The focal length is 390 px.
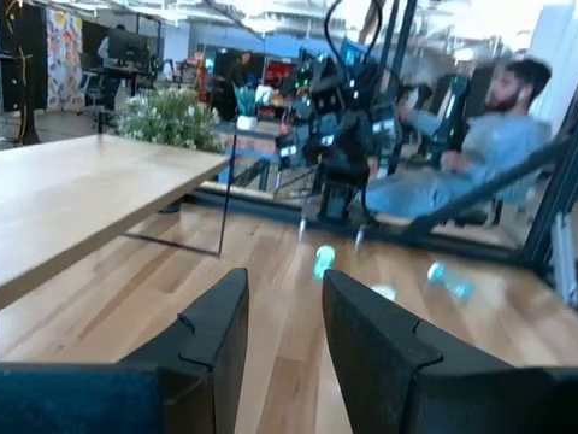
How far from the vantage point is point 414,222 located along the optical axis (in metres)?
0.739

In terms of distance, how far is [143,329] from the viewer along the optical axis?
0.380 m

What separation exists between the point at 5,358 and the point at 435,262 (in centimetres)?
62.3

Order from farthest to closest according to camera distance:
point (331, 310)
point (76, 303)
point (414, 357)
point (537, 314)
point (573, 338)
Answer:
1. point (537, 314)
2. point (573, 338)
3. point (76, 303)
4. point (331, 310)
5. point (414, 357)

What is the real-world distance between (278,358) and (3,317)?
0.272 metres

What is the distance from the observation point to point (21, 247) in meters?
0.198

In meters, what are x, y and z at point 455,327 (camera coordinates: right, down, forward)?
(0.205, 0.136, 0.497)

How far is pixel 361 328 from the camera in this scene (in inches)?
3.08

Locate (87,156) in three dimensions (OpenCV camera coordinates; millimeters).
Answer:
(-216, -65, 401)

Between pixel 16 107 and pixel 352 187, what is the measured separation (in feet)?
14.986

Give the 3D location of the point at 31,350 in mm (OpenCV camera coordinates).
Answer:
(-228, 118, 325)

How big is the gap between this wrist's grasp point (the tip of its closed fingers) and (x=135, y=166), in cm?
33.5

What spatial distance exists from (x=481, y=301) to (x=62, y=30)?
18.031 feet

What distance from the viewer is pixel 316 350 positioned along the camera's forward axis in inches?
15.86

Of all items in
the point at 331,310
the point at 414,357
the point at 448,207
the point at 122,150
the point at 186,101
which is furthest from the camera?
the point at 448,207

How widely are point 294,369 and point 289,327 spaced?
6.5 cm

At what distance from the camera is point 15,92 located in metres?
3.908

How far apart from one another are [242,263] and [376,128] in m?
0.283

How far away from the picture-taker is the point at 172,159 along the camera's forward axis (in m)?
0.451

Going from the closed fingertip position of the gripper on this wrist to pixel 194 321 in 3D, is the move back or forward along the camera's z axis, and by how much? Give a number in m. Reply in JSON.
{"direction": "back", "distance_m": 0.039}

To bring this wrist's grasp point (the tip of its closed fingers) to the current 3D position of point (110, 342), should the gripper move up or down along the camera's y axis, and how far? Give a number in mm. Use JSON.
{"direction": "down", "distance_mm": 99}

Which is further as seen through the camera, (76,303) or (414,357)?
(76,303)

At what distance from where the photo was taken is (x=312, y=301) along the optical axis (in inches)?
19.31

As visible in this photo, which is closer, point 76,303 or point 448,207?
point 76,303

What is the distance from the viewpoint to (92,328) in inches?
14.44

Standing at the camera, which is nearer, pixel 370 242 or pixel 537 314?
pixel 537 314

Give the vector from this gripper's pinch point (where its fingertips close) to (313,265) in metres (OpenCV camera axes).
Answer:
(0.035, 0.054, 0.483)
